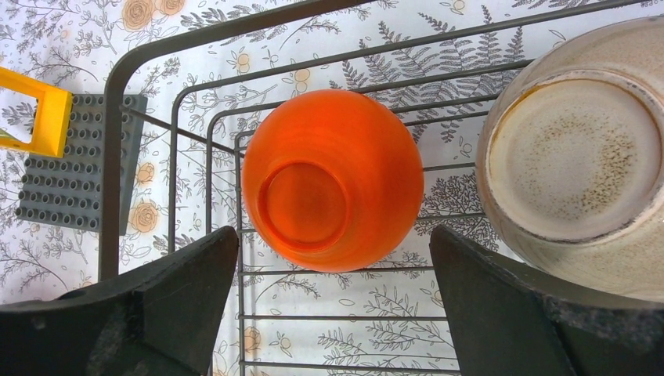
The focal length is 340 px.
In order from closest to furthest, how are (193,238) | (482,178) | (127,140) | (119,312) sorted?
(119,312) < (482,178) < (193,238) < (127,140)

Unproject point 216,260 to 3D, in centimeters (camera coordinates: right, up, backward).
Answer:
(-4.4, -2.5, -12.4)

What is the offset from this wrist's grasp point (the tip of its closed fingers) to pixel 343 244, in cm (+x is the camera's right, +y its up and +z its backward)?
(0.5, -0.7, -1.4)

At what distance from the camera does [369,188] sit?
157 millimetres

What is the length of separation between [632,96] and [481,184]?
6.0cm

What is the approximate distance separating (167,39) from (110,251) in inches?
4.19

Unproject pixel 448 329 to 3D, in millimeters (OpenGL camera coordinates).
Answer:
(74, -89, -219)

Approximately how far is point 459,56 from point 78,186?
0.343 meters

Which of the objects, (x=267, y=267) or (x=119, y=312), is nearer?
(x=119, y=312)

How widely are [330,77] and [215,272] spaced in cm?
18.7

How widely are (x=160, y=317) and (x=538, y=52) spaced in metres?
0.259

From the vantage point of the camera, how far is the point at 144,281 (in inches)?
3.37

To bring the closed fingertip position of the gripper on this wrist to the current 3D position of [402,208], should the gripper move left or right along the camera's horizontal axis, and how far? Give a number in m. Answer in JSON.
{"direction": "right", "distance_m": 0.034}

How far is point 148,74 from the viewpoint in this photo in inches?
12.38

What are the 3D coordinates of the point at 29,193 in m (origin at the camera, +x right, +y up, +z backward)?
(-0.297, -0.001, -0.325)

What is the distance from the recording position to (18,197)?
1.133 ft

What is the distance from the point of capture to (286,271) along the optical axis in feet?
0.832

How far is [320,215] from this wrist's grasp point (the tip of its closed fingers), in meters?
0.017

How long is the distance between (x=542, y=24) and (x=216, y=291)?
255 mm

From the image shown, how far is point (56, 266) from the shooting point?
320 millimetres

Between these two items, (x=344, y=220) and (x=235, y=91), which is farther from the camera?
(x=235, y=91)

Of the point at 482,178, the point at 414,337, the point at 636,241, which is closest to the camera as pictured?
the point at 636,241

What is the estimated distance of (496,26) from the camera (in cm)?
17.6

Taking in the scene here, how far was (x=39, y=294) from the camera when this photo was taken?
12.68 inches

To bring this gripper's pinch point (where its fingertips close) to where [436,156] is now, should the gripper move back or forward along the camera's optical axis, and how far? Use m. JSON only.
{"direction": "forward", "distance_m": 0.084}

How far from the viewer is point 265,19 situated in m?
0.158

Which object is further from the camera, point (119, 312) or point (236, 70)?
point (236, 70)
